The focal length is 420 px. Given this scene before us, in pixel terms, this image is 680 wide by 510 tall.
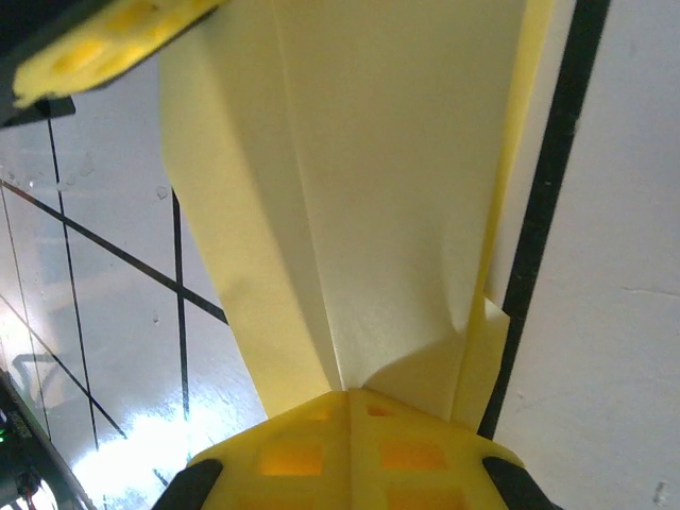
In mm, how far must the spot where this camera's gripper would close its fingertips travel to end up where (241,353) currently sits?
40

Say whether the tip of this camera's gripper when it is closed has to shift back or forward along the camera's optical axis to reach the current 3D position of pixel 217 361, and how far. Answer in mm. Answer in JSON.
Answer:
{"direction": "forward", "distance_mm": 37}

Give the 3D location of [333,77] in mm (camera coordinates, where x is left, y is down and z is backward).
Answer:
(1, -34, -77)

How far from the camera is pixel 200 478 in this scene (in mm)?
60

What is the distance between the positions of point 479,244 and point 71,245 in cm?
19.4

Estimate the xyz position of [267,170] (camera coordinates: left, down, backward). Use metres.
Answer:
(0.017, -0.020, -0.096)

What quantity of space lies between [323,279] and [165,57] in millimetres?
73

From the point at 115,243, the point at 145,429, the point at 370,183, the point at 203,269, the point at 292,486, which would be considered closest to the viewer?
the point at 292,486

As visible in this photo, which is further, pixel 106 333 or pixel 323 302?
pixel 106 333

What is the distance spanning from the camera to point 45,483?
1.083 ft

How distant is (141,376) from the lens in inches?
6.81

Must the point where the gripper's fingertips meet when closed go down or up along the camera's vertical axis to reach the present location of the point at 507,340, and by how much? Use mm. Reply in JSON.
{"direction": "up", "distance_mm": 21}

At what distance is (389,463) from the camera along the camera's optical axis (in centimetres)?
6.8

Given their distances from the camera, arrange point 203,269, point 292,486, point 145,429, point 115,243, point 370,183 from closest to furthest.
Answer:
point 292,486
point 370,183
point 203,269
point 115,243
point 145,429

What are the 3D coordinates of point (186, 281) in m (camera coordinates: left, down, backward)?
(0.048, 0.007, -0.131)

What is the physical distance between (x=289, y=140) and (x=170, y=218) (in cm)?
6.0

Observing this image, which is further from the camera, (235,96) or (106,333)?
(106,333)

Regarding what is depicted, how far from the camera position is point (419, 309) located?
0.254 feet

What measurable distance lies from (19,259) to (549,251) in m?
0.307

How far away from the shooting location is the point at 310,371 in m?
0.101

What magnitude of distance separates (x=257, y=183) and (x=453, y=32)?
2.13 inches

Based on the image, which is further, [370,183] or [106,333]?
[106,333]

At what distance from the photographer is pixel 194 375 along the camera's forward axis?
0.142 meters

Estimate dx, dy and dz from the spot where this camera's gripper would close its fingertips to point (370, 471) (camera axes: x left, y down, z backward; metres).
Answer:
(-0.002, -0.004, 0.033)

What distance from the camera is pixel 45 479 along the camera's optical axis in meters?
0.330

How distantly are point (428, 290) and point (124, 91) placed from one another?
0.116 m

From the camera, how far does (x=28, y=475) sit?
345 mm
